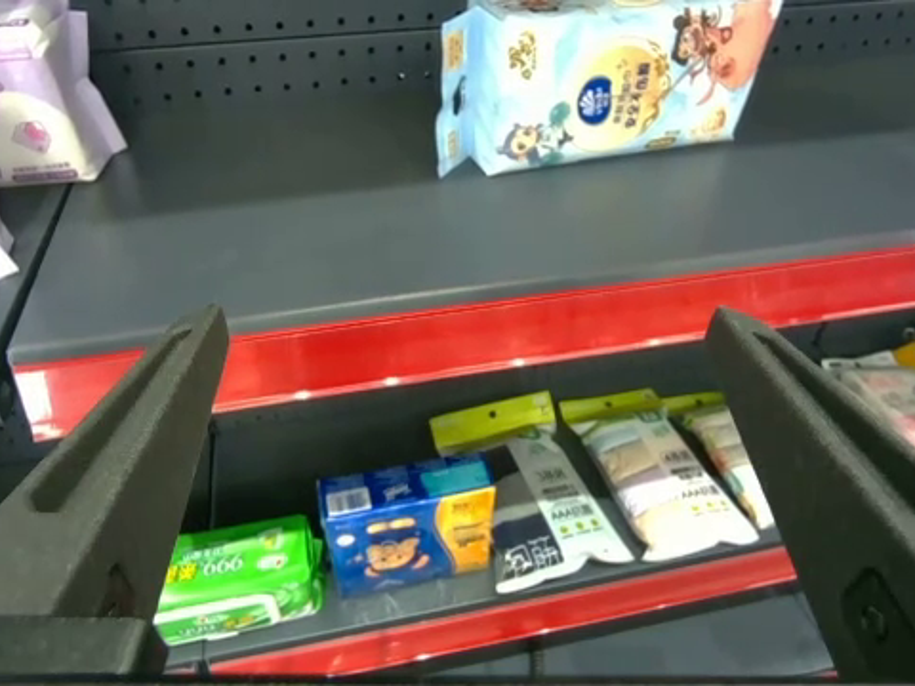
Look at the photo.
Is the blue box near (406, 515) positioned on the right or on the left of the green wipes pack near (244, 574), as seen in the image?
[A] right
[B] left
-> A
For the blue box near (406, 515) to end up at the pale blue tissue pack near (584, 79), does it shift right or left?
[A] right
[B] left
-> A
which way does the blue box near (406, 515) move in the image to get to the pale blue tissue pack near (584, 79), up or down?
[A] down
[B] up
-> B
Which way does the pale blue tissue pack near (584, 79) have to go in the picture to reach the green wipes pack near (244, 574)? Up or down?
[A] up
[B] down
-> B
Is the blue box near (406, 515) under 280 mm wide?
[A] No
[B] Yes
-> B
